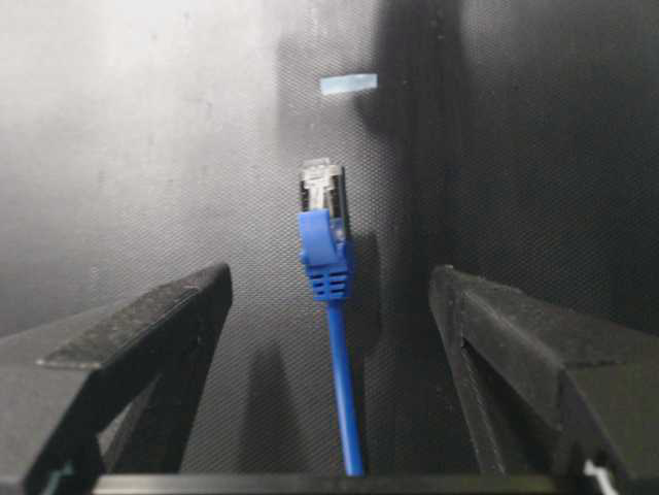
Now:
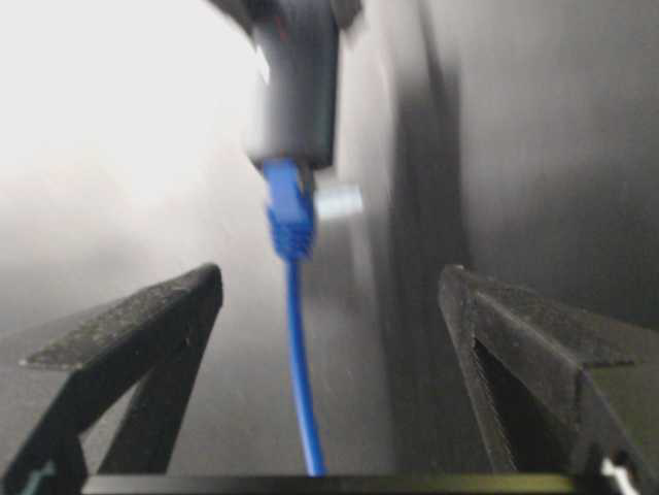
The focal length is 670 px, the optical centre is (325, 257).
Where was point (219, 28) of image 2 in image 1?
out of view
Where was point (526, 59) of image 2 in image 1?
out of view
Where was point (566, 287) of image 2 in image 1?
[614, 201]
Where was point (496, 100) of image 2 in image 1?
out of view
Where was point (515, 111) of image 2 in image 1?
out of view
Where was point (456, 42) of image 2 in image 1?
out of view
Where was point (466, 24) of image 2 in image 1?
out of view
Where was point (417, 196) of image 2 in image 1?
[441, 78]
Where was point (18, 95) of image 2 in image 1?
out of view
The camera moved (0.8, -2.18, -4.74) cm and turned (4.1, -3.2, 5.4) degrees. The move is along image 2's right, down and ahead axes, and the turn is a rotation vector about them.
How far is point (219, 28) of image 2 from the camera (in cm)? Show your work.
Same point in image 1: out of view, so can't triangulate
Estimated depth ≈ 31.0 cm
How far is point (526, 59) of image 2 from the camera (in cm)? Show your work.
Same point in image 1: out of view, so can't triangulate
Estimated depth ≈ 27.5 cm
